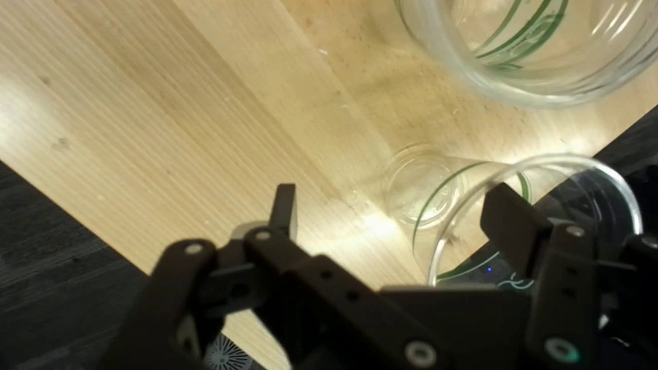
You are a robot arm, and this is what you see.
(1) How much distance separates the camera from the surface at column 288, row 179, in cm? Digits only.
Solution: 23.1
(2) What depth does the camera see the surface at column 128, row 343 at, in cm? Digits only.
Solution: 7.7
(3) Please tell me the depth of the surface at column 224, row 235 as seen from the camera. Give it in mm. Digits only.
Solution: 234
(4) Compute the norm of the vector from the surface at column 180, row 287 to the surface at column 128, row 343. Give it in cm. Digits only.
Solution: 1.9
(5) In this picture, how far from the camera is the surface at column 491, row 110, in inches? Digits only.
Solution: 9.6
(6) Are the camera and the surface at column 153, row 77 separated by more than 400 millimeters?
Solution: no
